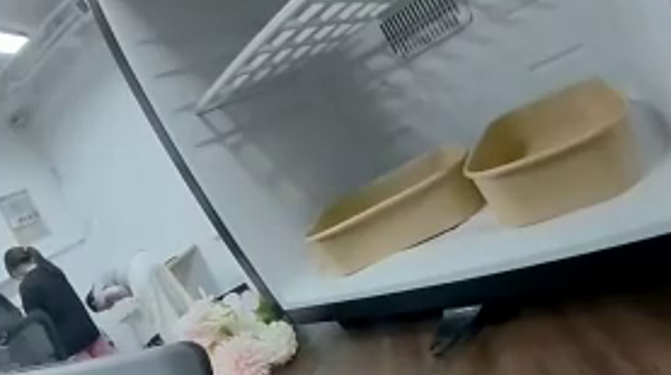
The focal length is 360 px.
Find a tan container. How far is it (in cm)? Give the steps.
Position in the image: (427, 197)
Edges: (319, 251), (464, 178)
Apparent size = sqrt((464 - 319)**2 + (251 - 178)**2) = 162 px
Physical size ~ 14.0 cm
Distance = focal length * physical size / apparent size = 360 * 14.0 / 162 = 31.1 cm
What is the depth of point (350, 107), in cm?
46.1
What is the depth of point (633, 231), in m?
0.178
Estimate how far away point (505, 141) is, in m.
0.350
